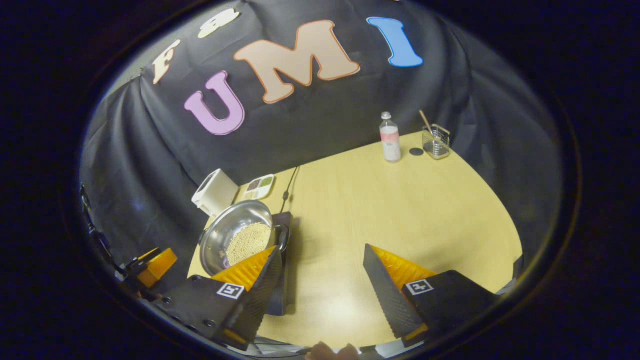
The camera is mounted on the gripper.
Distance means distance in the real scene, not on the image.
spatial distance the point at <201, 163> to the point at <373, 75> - 871 millimetres
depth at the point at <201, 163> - 643 millimetres
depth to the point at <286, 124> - 554 millimetres
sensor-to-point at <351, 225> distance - 371 millimetres
